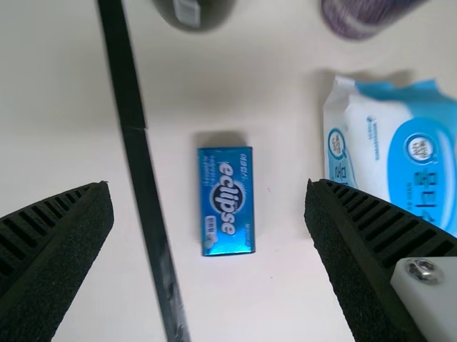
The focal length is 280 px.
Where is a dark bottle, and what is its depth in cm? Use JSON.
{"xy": [188, 14], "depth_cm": 18.0}
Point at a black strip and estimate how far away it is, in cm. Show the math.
Pixel: (124, 80)
Endpoints: (131, 173), (152, 169)
Size in pixels = √((152 - 131)² + (173 - 169)²) = 21 px
True size ≈ 1.6 cm
Depth = focal length × true size / size in pixels = 280 × 1.6 / 21 = 21.3 cm
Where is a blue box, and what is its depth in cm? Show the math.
Pixel: (226, 167)
Endpoints: (224, 147), (228, 253)
Size in pixels = √((228 - 224)² + (253 - 147)²) = 106 px
True size ≈ 7.2 cm
Depth = focal length × true size / size in pixels = 280 × 7.2 / 106 = 19.0 cm
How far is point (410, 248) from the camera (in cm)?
7.2
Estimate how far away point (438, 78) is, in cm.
22.5
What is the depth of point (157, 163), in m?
0.210
